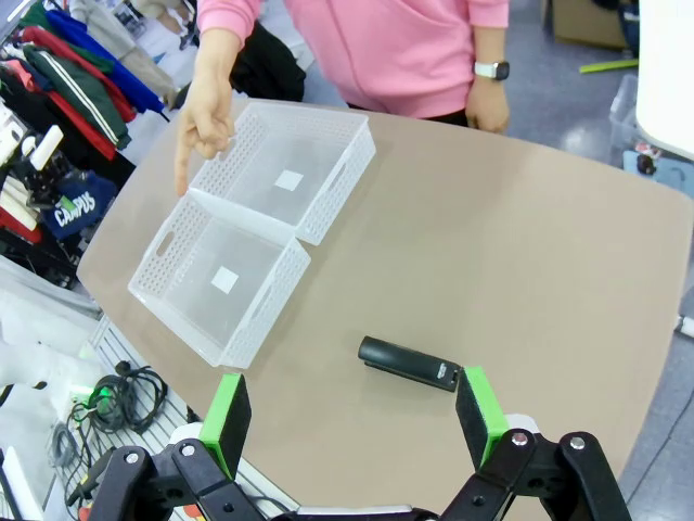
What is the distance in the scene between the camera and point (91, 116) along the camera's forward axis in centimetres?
144.9

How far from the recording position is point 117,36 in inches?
77.42

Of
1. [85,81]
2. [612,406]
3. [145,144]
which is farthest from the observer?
[145,144]

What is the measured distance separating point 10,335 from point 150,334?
1.503m

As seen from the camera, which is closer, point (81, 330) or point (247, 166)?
point (247, 166)

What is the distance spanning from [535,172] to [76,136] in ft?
6.185

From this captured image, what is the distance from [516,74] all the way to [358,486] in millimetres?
2018

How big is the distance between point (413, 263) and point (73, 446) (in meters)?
1.001

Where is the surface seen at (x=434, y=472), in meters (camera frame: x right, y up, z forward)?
(0.099, -0.234, 0.402)

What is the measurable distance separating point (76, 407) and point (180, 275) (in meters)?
0.502

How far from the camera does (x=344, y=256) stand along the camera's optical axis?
22.47 inches

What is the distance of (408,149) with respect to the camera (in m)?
0.608

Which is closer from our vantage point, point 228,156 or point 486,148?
point 486,148

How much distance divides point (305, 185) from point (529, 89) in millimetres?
1585

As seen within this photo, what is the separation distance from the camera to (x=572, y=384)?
0.380 m

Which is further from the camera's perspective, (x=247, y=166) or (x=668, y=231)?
(x=247, y=166)

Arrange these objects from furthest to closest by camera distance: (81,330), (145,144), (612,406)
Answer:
1. (145,144)
2. (81,330)
3. (612,406)

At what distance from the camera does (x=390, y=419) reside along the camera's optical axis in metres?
0.449

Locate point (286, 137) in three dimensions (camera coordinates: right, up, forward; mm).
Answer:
(-118, 255, 736)

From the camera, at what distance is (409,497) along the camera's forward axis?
15.70 inches

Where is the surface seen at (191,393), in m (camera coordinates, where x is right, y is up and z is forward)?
(-0.251, -0.202, 0.579)

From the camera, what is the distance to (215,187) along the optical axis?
28.16 inches

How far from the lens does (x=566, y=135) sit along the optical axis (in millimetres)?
1495
